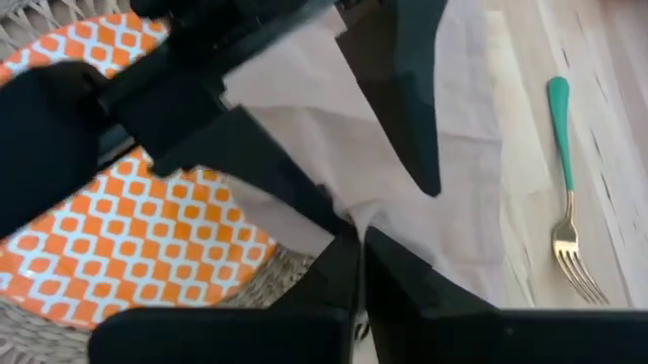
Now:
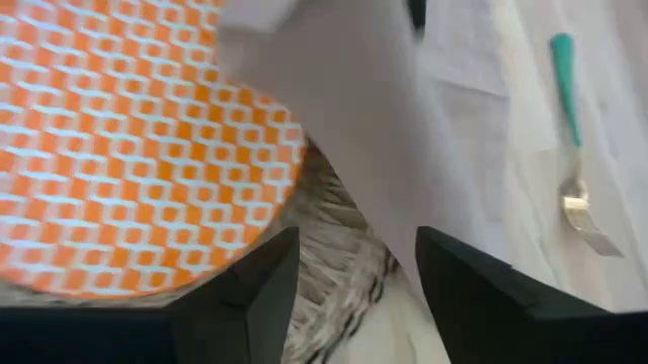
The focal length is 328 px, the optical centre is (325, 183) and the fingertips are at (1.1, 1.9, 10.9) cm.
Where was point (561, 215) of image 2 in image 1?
[551, 258]
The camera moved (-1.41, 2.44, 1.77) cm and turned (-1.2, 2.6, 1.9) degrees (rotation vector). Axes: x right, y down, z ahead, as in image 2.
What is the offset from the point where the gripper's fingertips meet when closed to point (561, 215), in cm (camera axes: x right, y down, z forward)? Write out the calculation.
In image 1: (551, 258)
Lens distortion: small
Without the rotation = (551, 258) rotated by (1.2, -2.6, -1.9) degrees = (531, 242)
Disparity in x = 531 - 561 = -30 px
Pixels from centre = 531 - 325 = 206 px
Depth = (focal length * move right - pixels from centre * move ahead) / disparity = (328 * (-1.41) - 206 * 1.77) / (-30) = (-462.48 - 364.62) / (-30) = -827.1 / (-30) = 27.6 cm
Right of the camera ~ 20.1 cm
Down from the camera ~ 2.7 cm
Offset = (right, down, depth) - fingertips = (20.1, 2.7, 27.6) - (1.1, 1.9, 10.9) = (19.0, 0.8, 16.7) cm
Between the fingers? no
